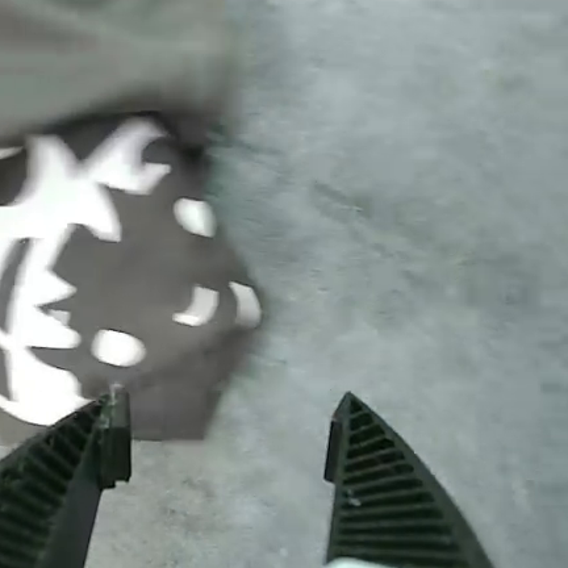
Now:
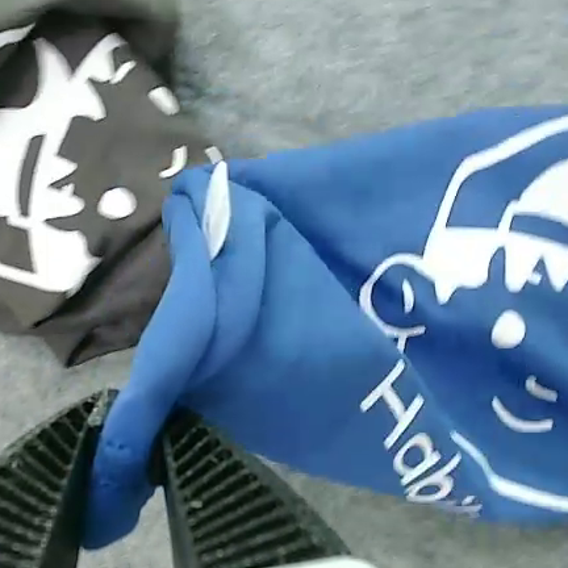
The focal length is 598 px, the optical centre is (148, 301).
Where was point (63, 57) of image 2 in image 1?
[66, 146]
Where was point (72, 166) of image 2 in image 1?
[69, 288]
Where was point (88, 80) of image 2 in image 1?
[101, 185]
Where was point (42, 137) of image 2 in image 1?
[31, 241]
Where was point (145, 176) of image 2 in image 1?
[158, 318]
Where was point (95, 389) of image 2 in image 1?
hidden
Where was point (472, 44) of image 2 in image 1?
[560, 119]
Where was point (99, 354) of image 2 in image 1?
hidden
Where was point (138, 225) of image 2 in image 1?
[150, 369]
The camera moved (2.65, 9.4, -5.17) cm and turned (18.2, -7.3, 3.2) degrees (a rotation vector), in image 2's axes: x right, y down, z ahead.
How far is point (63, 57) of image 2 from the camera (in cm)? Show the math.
Match in image 1: (66, 146)
Lens distortion: small
Without the rotation = (66, 146) rotated by (-18.2, 7.3, -3.2) degrees = (142, 343)
Parallax in y = 343 - 57 = 286 px
Pixels from centre = 343 - 301 = 42 px
Depth = (focal length × move down - pixels from centre × move ahead) / parallax = (598 × 9.4 - 42 × (-5.17)) / 286 = (5621.2 - (-217.14)) / 286 = 5838.34 / 286 = 20.4 cm
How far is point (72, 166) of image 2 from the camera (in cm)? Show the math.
Match in image 1: (69, 288)
Lens distortion: small
Without the rotation = (69, 288) rotated by (-18.2, 7.3, -3.2) degrees = (149, 485)
Parallax in y = 485 - 166 = 319 px
Pixels from centre = 485 - 301 = 184 px
Depth = (focal length × move down - pixels from centre × move ahead) / parallax = (598 × 9.4 - 184 × (-5.17)) / 319 = (5621.2 - (-951.28)) / 319 = 6572.48 / 319 = 20.6 cm
